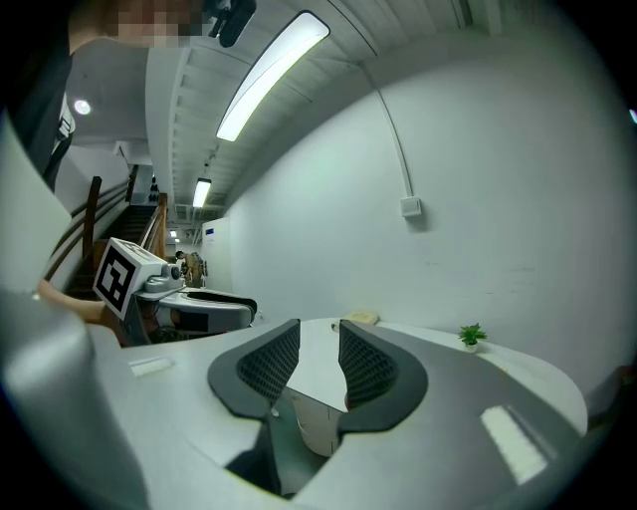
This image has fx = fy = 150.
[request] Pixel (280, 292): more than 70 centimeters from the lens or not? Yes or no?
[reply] yes
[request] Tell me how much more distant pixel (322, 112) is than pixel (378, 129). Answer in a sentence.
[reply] Pixel (322, 112) is farther by 28.8 centimeters.
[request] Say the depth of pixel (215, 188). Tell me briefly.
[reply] Close to 270.0 centimeters.
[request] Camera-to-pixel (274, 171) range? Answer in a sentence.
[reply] The depth is 151.6 centimeters.
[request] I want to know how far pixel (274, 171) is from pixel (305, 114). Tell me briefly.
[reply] roughly 67.8 centimeters
